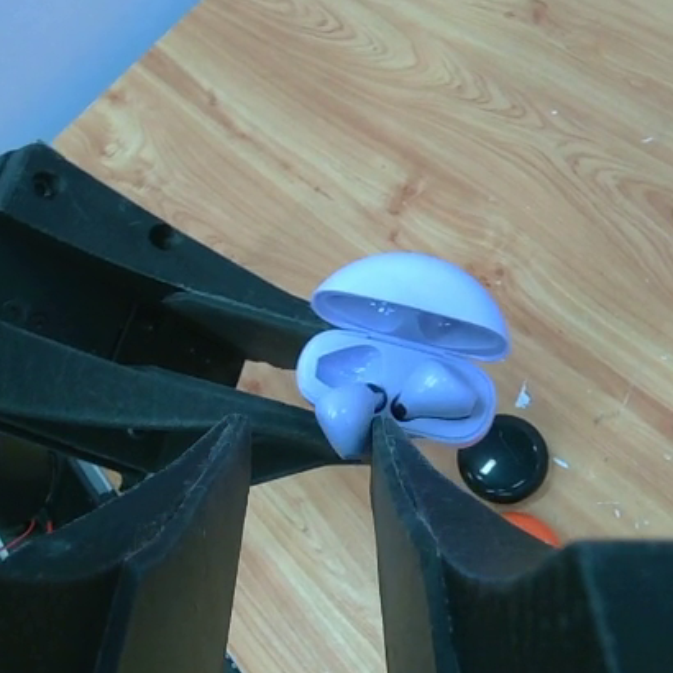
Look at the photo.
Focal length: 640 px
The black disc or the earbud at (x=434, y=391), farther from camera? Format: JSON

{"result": "black disc"}

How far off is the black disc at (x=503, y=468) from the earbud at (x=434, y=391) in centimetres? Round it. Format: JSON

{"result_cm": 21}

